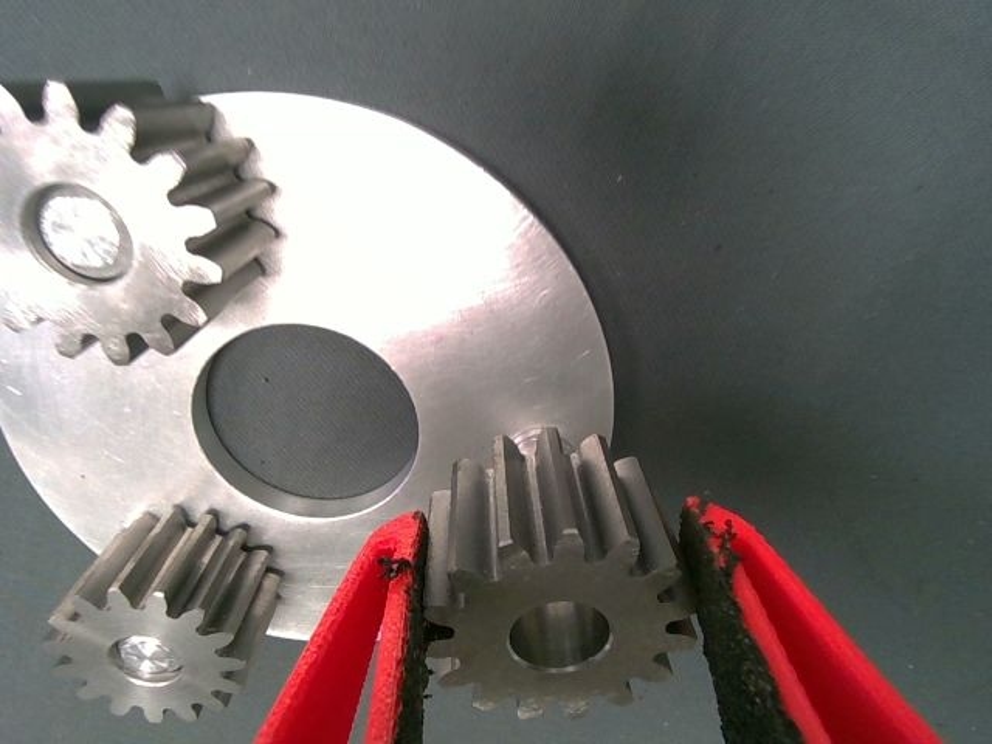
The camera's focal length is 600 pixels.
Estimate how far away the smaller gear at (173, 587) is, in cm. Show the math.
True span ~ 4.7 cm
Edge pixels: (119, 713), (205, 514)
Apparent span = sqrt((205 - 119)**2 + (713 - 514)**2) = 217 px
Distance = focal length * true span / apparent span = 600 * 4.7 / 217 = 13.0 cm
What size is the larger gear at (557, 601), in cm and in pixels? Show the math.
True span ~ 4.6 cm
Edge pixels: (542, 430), (568, 714)
Apparent span = sqrt((568 - 542)**2 + (714 - 430)**2) = 285 px
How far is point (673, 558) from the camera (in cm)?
8.2
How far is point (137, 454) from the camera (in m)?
0.13
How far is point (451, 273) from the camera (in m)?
0.12
